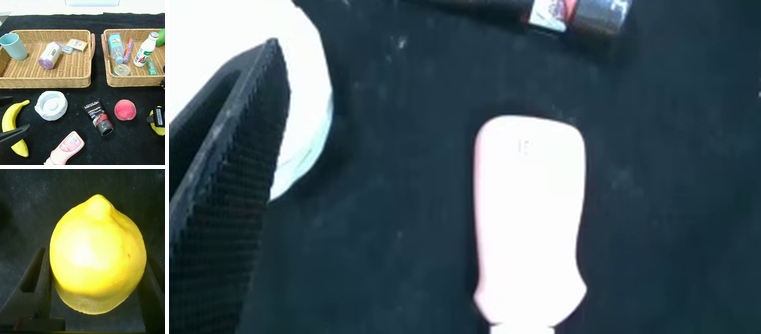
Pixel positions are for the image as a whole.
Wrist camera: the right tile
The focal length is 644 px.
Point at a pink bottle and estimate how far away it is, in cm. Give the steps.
Location: (527, 213)
Edge pixels: (475, 247), (575, 247)
Apparent size = 575 − 475 = 100 px
True size ≈ 4.6 cm
Depth = focal length × true size / apparent size = 644 × 4.6 / 100 = 29.6 cm
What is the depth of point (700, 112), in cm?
37.8
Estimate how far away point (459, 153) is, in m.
0.323
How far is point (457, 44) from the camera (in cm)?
34.7
